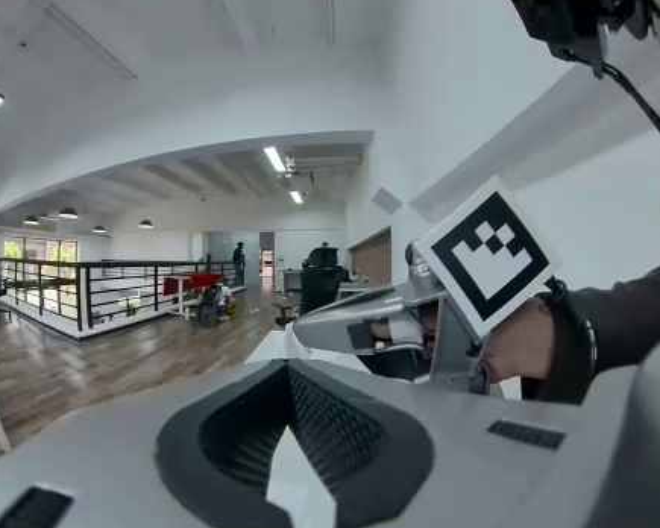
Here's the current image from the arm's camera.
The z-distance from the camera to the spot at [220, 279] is 386.4cm.
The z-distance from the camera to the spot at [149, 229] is 422.0cm.
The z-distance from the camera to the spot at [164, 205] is 431.9cm.
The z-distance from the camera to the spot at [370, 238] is 357.1cm.
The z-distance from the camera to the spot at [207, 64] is 168.3cm.
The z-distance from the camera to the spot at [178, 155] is 185.6cm.
